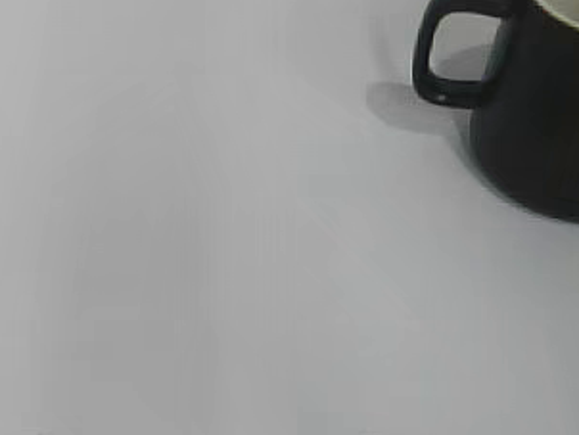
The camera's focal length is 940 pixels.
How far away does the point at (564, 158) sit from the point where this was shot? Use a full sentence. From the viewpoint of this photo, the point at (564, 158) is 376 mm away.
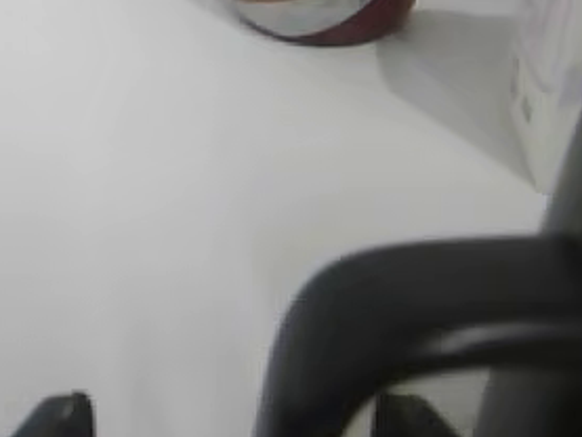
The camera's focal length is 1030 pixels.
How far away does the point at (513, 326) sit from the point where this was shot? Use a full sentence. From the viewpoint of this photo, the point at (513, 326) is 99 mm away.
